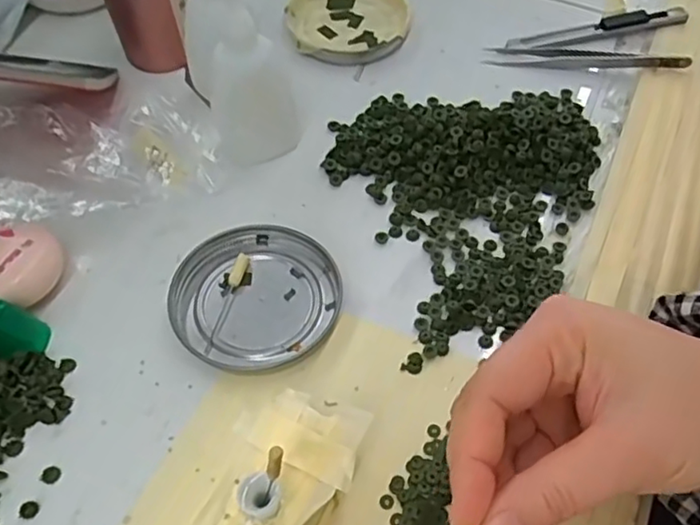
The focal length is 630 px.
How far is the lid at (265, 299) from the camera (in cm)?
30.5
